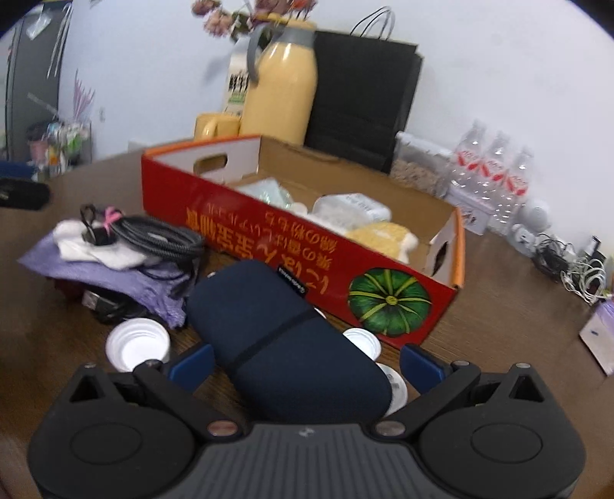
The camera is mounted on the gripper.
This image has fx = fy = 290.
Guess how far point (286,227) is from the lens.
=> 0.203 m
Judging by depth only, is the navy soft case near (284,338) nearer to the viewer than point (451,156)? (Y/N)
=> Y
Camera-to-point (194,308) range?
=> 0.168 m
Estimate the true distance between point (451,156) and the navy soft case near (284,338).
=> 0.507 m
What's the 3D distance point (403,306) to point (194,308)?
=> 0.138 m
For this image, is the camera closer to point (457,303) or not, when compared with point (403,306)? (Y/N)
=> N
